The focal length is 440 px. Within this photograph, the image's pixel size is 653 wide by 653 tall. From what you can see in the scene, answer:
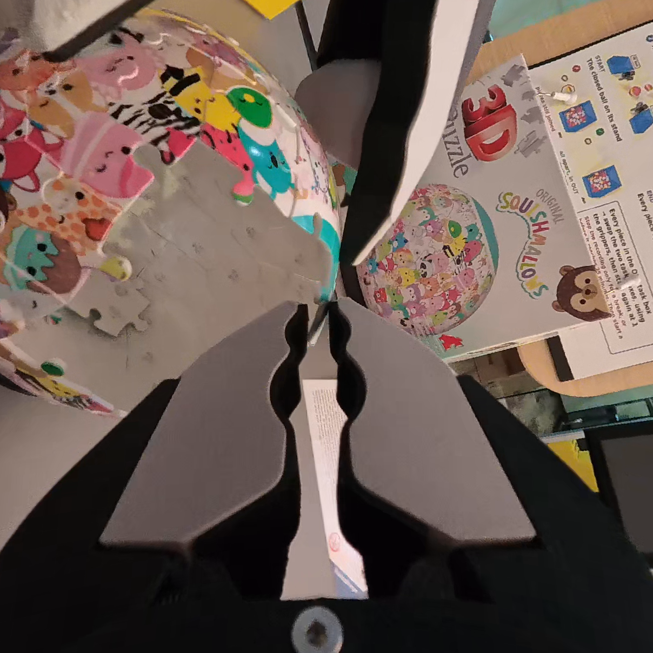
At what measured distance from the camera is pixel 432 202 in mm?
339

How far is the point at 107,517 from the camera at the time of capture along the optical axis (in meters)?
0.067

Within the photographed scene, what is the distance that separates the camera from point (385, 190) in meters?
0.136

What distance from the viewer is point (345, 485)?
0.073m

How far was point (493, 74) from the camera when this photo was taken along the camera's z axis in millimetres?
313

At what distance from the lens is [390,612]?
5.2 cm

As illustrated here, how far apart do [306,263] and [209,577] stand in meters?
0.086

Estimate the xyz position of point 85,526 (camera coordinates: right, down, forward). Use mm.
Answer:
(-37, 30, 66)

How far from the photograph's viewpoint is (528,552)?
0.063m

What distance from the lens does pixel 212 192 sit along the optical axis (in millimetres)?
100

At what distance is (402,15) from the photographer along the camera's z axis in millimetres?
123

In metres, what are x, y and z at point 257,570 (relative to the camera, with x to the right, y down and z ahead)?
(-0.035, 0.120, 0.214)

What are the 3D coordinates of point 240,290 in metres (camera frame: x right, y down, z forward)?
(-0.023, -0.010, 0.116)
